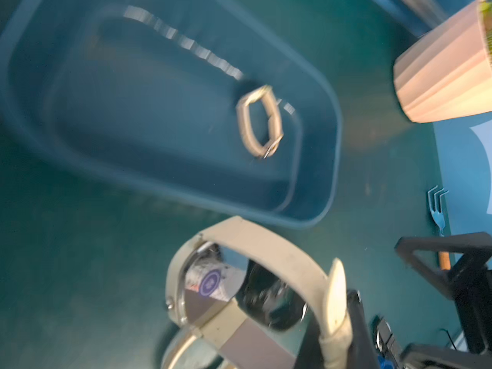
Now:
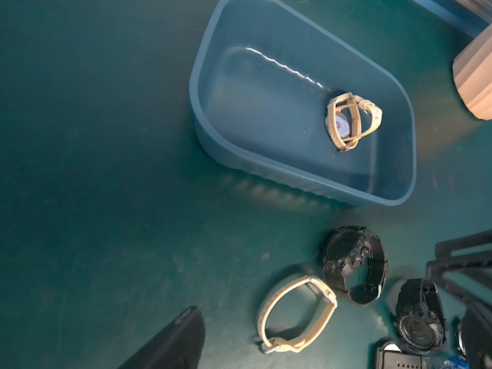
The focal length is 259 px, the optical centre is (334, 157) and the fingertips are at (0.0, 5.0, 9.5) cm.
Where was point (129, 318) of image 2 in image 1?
out of view
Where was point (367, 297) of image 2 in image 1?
[290, 319]
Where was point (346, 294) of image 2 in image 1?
[268, 325]
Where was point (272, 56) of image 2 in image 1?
[173, 27]
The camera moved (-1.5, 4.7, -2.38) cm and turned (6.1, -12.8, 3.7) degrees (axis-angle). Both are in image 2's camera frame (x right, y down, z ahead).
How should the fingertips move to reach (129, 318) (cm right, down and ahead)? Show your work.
In image 1: out of view, so can't triangulate
Depth by eye ≈ 18.4 cm
Right of the camera ≈ -14.6 cm
Down from the camera ≈ 10.7 cm
Offset = (right, down, depth) - fingertips = (-14.6, 10.7, 18.4) - (0.0, 5.0, 9.5) = (-14.6, 5.7, 8.9) cm
Between the fingers? no
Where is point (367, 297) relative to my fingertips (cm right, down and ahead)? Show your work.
In image 1: (290, 319)
Lens distortion: small
Corrected for the turn = (290, 319) rotated by (-6.1, 12.8, -3.7) degrees = (359, 359)
Parallax in y = 359 - 297 = 62 px
Pixels from centre = 359 - 157 = 202 px
Depth = (focal length × move down - pixels from centre × move ahead) / parallax = (259 × 4.7 - 202 × (-2.38)) / 62 = (1217.3 - (-480.76)) / 62 = 1698.06 / 62 = 27.4 cm
Right of the camera ≈ 3.5 cm
Down from the camera ≈ 13.8 cm
Offset = (right, down, depth) - fingertips = (3.5, 13.8, 27.4) - (0.0, 5.0, 9.5) = (3.5, 8.8, 17.9) cm
Between the fingers? no
